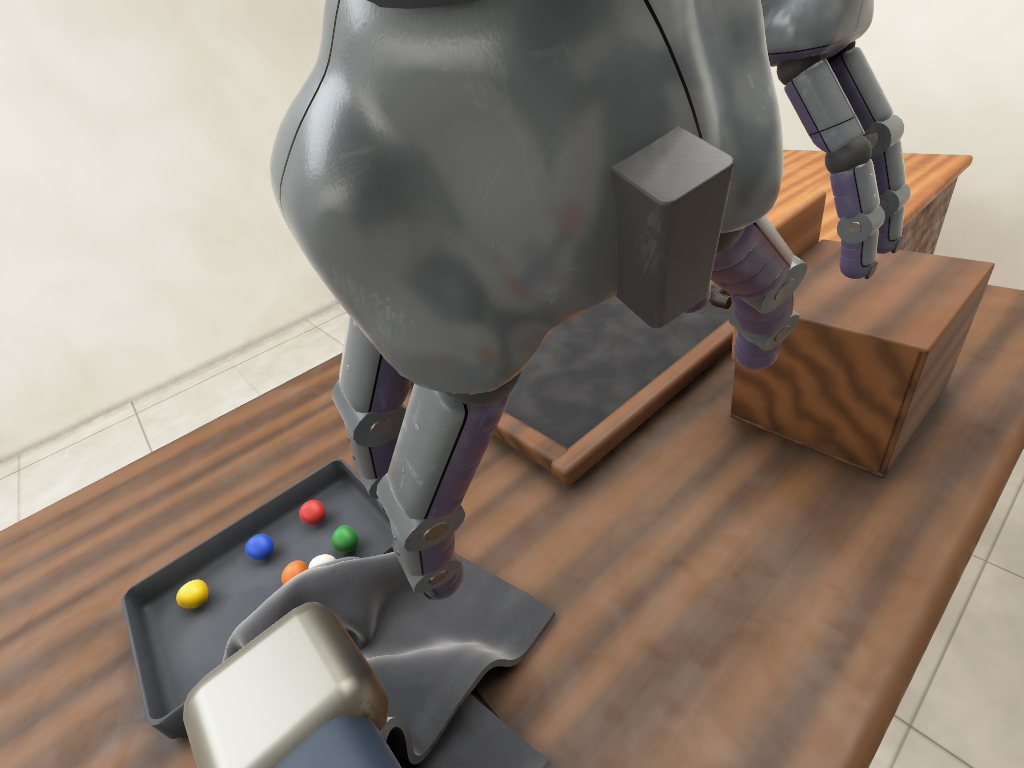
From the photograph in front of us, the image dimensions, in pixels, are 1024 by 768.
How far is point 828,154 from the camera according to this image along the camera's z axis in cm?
29.7

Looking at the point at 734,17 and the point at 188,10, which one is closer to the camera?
the point at 734,17

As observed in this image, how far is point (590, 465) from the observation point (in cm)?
45.7

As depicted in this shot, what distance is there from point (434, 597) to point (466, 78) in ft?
0.619

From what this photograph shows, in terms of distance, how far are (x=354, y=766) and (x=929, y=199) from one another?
60.20 inches

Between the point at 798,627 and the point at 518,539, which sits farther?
the point at 518,539

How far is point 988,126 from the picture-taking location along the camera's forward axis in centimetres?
155.8

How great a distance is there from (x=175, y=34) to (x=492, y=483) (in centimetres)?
259.2

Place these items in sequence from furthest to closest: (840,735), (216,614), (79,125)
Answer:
1. (79,125)
2. (216,614)
3. (840,735)

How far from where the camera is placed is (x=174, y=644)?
39.2cm

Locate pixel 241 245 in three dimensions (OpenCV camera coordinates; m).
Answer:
(-1.332, -0.682, 2.494)

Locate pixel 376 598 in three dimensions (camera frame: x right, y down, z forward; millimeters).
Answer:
(-98, 155, 365)

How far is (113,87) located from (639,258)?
2752 mm

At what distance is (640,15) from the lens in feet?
0.240

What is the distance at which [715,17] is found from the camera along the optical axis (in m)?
0.095

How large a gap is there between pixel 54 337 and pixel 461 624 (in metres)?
2.636

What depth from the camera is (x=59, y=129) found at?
76.71 inches

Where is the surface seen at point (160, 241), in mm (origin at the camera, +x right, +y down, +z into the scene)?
(-1579, -640, 2276)

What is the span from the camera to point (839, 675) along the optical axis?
30.1cm

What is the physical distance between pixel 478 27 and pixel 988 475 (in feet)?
1.658

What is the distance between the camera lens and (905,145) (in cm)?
172.9

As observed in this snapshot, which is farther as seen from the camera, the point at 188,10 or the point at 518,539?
the point at 188,10

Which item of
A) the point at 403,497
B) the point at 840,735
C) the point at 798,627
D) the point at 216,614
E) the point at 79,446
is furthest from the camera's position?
the point at 79,446
